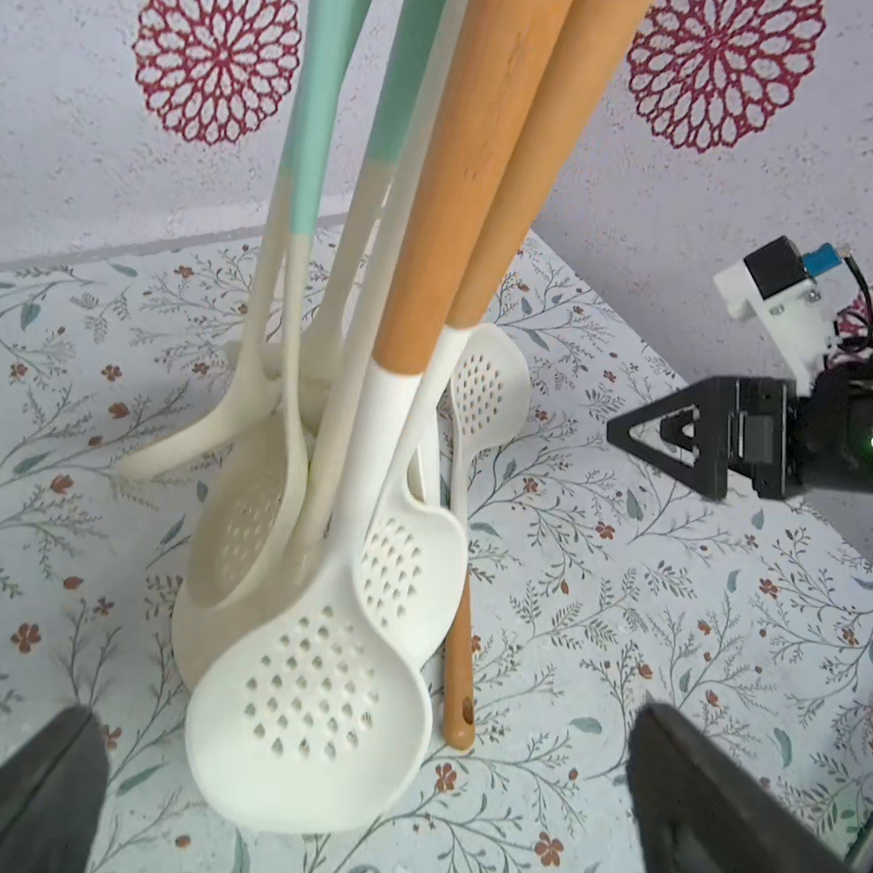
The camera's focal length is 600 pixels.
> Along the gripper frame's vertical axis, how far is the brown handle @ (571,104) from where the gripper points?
81 mm up.
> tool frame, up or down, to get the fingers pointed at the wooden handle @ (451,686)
Down.
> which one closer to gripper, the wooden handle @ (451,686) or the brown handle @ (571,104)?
The brown handle.
